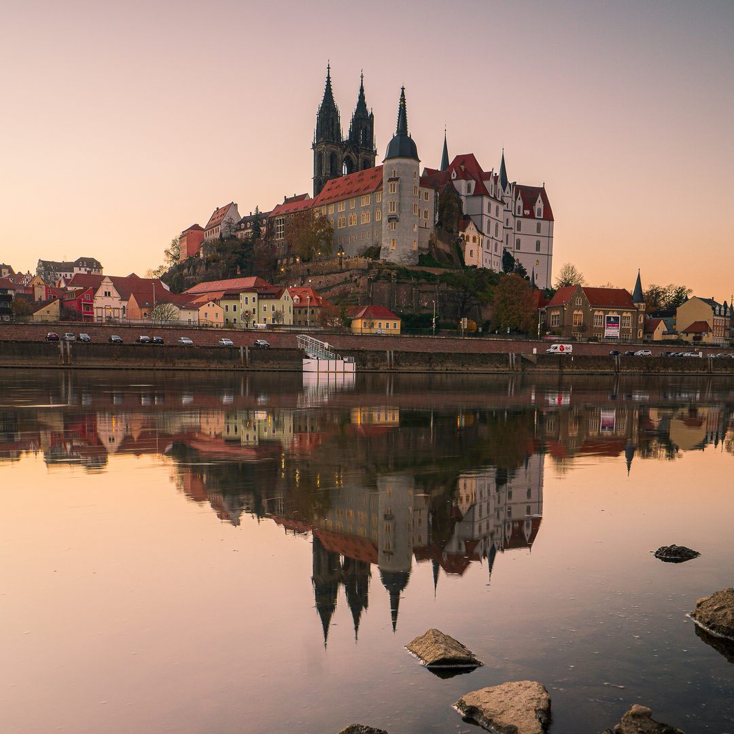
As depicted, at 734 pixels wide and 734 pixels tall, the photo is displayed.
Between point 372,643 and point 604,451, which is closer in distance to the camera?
point 372,643

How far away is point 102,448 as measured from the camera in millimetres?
15523

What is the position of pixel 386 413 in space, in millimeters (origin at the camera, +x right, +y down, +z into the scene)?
(810, 1947, 25484)

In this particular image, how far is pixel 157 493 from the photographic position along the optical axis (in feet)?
36.8

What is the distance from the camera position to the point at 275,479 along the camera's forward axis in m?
12.3

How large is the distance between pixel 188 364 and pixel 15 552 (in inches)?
2231

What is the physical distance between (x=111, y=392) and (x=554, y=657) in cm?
3091

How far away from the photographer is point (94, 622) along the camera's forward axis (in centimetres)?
612

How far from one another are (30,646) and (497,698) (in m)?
4.22

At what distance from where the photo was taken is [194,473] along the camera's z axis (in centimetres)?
1284

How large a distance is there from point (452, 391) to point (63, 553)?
1348 inches

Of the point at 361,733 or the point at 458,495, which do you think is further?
the point at 458,495

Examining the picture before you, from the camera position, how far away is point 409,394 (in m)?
37.2

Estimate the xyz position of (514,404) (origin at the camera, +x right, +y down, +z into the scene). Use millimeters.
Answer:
(7647, 1951, 31531)

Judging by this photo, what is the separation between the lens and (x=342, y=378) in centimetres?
5534

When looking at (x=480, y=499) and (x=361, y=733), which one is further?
(x=480, y=499)

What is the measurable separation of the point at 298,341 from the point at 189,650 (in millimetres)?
66073

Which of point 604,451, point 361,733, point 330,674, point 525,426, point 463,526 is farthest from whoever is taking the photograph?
point 525,426

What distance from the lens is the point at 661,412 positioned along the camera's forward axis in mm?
30031

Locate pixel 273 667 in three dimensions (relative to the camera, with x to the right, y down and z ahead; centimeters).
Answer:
(-82, 264, 535)

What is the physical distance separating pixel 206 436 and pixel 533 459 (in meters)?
9.17

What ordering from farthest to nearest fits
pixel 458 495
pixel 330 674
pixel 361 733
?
1. pixel 458 495
2. pixel 330 674
3. pixel 361 733

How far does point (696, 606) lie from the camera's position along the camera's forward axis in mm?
6664
